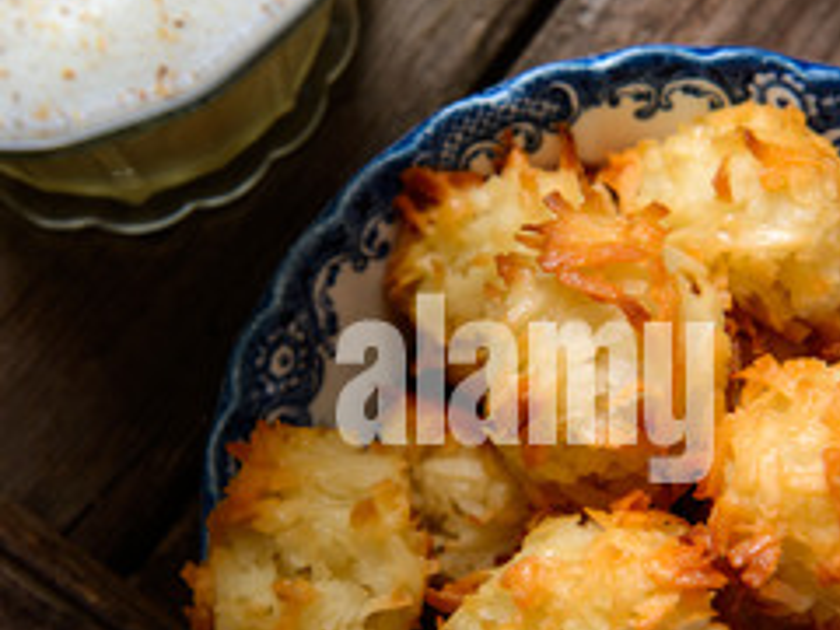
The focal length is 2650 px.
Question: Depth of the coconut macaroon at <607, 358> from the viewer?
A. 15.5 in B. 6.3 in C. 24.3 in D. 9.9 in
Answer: A. 15.5 in

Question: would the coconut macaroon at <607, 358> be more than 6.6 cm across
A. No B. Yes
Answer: A. No

